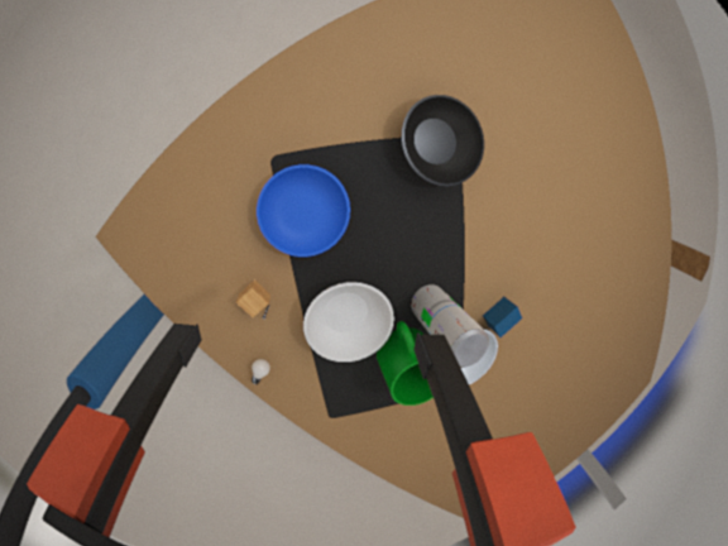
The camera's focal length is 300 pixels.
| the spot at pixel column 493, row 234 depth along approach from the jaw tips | 28.8 centimeters |
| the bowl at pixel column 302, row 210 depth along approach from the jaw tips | 25.1 centimeters |
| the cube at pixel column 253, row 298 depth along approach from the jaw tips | 21.1 centimeters |
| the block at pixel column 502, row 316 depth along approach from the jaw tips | 24.9 centimeters |
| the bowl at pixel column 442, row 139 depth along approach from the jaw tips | 28.0 centimeters |
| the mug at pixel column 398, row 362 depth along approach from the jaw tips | 19.1 centimeters |
